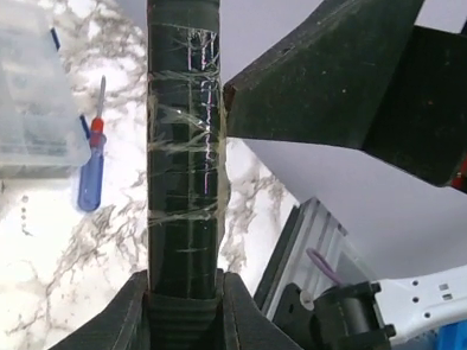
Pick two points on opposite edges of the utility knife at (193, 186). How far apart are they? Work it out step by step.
Physical span ~ 1.7 cm
Opposite edges: (148, 186), (221, 186)
Apparent span = 221 - 148 = 73 px
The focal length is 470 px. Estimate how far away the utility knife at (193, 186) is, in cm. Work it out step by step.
Depth = focal length * physical span / apparent span = 470 * 1.7 / 73 = 10.9 cm
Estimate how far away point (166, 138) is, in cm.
10.7
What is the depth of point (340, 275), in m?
0.759
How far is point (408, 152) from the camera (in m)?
0.170
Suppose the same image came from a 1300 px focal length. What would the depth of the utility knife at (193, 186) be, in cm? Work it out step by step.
Depth = focal length * physical span / apparent span = 1300 * 1.7 / 73 = 30.3 cm
